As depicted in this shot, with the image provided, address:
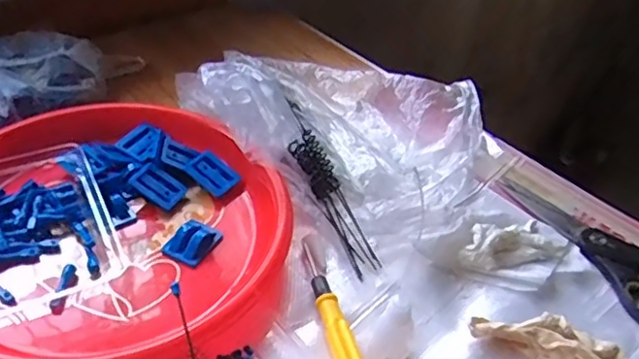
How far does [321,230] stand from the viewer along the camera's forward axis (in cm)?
53.4

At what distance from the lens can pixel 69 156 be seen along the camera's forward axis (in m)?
0.548

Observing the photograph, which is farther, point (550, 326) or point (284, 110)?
point (284, 110)

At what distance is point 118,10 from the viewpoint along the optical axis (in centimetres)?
76.4

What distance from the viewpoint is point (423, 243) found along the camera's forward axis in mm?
498

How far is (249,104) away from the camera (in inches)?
20.30

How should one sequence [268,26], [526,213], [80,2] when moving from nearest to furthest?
[526,213] < [80,2] < [268,26]

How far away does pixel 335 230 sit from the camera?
1.736 ft

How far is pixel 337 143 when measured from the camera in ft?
1.852

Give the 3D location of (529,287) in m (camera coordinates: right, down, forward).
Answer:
(0.171, 0.088, 0.502)

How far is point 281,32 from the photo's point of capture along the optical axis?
0.808 m

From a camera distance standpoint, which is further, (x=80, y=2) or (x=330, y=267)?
(x=80, y=2)

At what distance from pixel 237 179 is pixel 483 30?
0.942m

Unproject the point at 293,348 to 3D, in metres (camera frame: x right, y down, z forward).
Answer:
(-0.019, 0.123, 0.442)

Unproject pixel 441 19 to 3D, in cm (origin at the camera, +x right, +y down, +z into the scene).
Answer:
(23.3, -30.6, 118.1)

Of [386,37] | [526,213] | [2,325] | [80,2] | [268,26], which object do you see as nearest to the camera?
[2,325]

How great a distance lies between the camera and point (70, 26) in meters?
0.737

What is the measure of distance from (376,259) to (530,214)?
0.164m

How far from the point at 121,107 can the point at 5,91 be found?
11.1cm

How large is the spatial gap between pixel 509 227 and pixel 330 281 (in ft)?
0.543

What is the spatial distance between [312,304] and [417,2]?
0.804 meters

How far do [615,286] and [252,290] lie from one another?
0.996 ft

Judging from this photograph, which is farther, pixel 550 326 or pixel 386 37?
pixel 386 37
